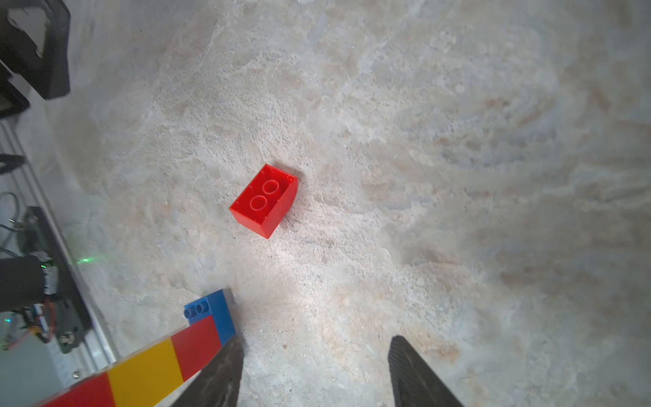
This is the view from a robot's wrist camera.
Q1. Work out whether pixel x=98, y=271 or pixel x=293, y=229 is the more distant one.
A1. Pixel x=98, y=271.

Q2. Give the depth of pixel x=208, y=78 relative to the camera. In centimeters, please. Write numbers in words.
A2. Twenty-two centimetres.

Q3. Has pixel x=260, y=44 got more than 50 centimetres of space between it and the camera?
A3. No.

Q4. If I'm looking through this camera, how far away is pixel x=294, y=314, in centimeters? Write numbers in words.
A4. Twenty centimetres.

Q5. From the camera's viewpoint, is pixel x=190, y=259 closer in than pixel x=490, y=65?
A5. No.

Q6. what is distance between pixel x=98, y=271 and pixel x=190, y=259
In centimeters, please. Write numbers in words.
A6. Seventeen centimetres.

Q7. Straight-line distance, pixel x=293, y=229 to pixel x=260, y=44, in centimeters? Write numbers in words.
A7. Fifteen centimetres.

